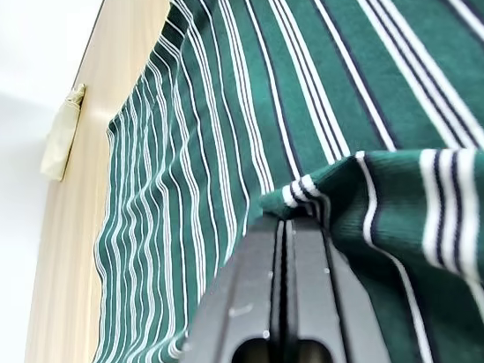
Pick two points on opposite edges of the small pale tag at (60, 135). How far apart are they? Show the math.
True span: about 20.2 cm
Edge pixels: (49, 178), (73, 90)
Span in pixels = sqrt((73 - 49)^2 + (178 - 90)^2) = 91 px
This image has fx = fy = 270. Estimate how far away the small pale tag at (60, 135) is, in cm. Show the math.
Distance from the camera = focal length * true span / span in pixels = 270 * 20.2 / 91 = 59.9 cm
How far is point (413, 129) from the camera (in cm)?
9.5
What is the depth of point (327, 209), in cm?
7.9
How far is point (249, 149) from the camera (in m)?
0.152
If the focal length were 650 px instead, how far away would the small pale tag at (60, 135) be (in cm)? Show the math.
Distance from the camera = focal length * true span / span in pixels = 650 * 20.2 / 91 = 144.3 cm
